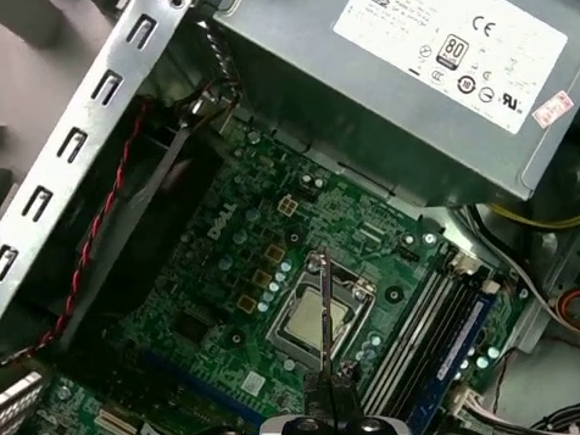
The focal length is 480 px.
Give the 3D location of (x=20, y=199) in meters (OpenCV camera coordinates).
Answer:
(-0.088, -0.006, 0.157)

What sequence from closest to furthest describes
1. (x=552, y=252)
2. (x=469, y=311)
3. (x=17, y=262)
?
(x=17, y=262) < (x=469, y=311) < (x=552, y=252)

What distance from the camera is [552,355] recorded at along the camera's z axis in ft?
1.09

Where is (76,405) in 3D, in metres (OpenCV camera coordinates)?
(-0.138, 0.121, 0.314)

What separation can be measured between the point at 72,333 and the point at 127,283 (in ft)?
0.20

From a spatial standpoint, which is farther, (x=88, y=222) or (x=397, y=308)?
(x=397, y=308)

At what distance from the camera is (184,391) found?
29.4 centimetres

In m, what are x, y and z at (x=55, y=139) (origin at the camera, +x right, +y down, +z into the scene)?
(-0.076, -0.025, 0.157)

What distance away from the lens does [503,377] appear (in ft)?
1.09

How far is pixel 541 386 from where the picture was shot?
333 mm

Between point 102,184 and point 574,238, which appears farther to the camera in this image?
point 574,238

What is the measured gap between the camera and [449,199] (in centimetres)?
24.4

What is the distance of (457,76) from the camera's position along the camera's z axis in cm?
17.4

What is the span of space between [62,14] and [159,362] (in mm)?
241

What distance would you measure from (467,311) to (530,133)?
16.1 centimetres

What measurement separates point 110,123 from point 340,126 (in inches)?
4.08

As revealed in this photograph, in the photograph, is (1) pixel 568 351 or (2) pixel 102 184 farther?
(1) pixel 568 351

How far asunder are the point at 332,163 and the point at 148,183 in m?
0.17

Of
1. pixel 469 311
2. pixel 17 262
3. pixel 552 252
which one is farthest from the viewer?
pixel 552 252

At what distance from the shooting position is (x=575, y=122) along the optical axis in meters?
0.30

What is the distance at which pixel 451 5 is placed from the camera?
0.17 m

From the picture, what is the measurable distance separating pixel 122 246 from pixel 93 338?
0.15m

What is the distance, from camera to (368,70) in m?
0.17
